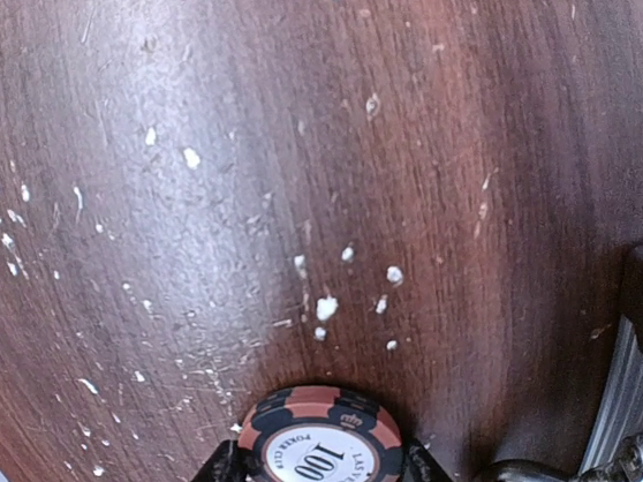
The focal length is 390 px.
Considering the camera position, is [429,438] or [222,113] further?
[429,438]

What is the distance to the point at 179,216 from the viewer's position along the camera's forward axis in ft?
0.249

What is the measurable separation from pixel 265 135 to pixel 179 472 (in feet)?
0.342

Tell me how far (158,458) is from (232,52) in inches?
4.50

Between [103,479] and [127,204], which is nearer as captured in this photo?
[127,204]

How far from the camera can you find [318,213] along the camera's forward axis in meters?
0.073

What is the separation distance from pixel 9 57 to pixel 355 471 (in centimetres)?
13.2

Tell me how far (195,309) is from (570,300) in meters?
0.084

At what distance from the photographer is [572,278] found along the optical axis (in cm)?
7.3

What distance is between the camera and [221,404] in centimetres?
9.1

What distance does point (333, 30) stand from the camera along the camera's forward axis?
6.2 cm

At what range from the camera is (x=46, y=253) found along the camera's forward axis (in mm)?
82

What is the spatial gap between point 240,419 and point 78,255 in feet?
0.188

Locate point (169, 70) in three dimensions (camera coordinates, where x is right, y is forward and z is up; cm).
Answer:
(-2.9, 6.7, 3.3)

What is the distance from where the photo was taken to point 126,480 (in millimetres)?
109

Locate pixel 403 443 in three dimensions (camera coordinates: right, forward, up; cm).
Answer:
(2.1, 8.6, -5.0)

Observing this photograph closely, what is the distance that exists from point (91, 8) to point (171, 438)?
0.369 ft

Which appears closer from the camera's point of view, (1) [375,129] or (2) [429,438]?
(1) [375,129]

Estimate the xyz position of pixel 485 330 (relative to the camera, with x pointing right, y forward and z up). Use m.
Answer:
(0.036, 0.078, -0.019)

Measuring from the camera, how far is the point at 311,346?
8.3 centimetres

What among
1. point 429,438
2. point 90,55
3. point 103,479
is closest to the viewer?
point 90,55

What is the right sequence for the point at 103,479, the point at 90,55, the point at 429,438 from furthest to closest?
1. the point at 103,479
2. the point at 429,438
3. the point at 90,55

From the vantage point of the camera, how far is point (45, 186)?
0.076 m
